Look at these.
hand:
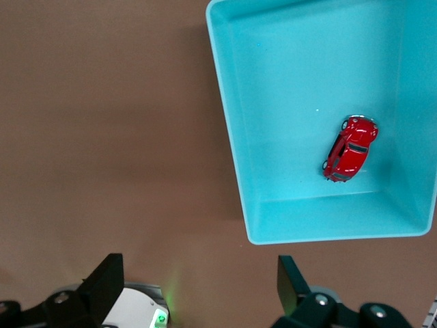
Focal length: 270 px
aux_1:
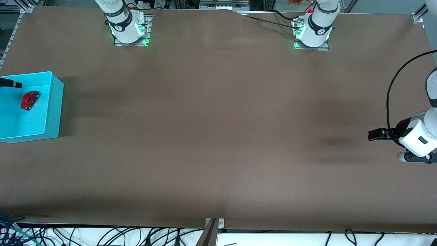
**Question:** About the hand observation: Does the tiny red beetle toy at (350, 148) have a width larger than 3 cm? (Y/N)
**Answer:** Y

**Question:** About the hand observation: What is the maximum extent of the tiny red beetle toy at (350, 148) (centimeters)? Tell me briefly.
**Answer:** My estimate is 10.4 cm.

